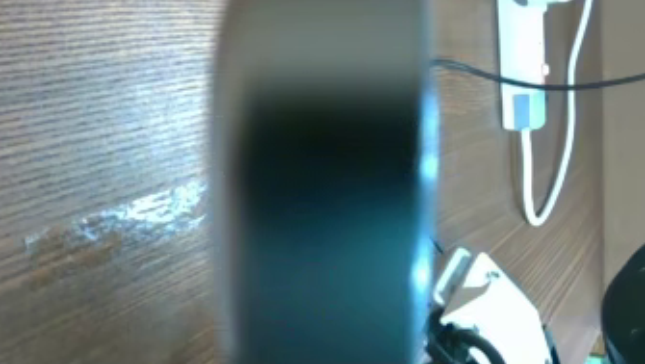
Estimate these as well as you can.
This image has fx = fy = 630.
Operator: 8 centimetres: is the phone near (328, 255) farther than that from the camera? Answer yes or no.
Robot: no
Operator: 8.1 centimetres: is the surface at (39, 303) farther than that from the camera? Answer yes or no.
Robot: yes
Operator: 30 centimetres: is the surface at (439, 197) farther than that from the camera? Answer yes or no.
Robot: yes
